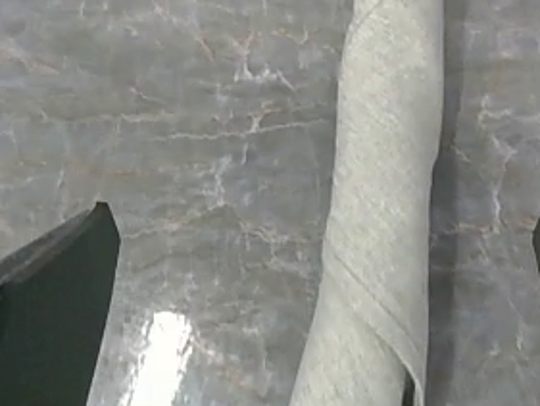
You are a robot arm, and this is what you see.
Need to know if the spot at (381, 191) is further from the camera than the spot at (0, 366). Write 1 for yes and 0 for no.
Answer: 1
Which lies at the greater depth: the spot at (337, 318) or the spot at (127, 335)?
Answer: spot at (127, 335)
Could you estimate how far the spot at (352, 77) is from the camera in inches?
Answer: 15
